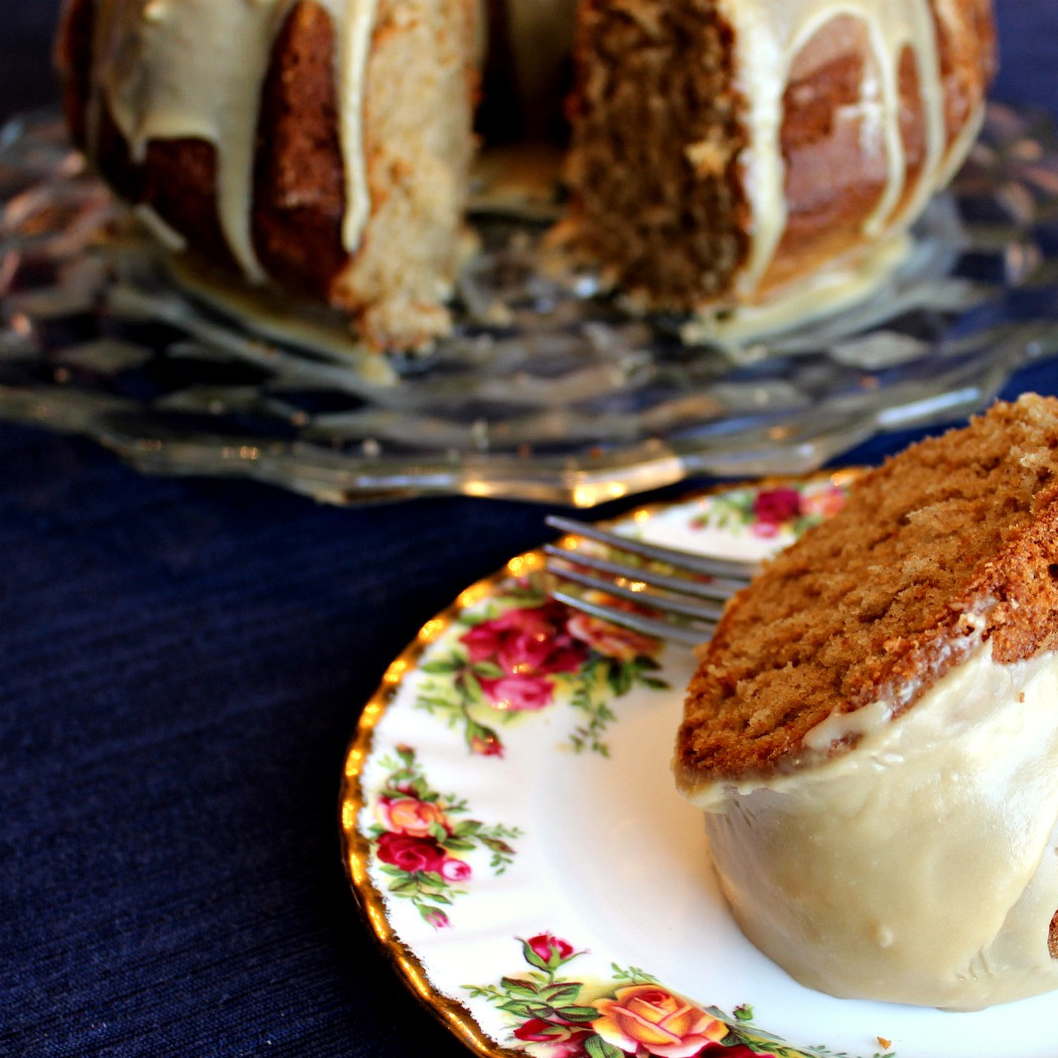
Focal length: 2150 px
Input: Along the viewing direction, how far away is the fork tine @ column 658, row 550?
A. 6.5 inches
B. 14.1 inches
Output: B
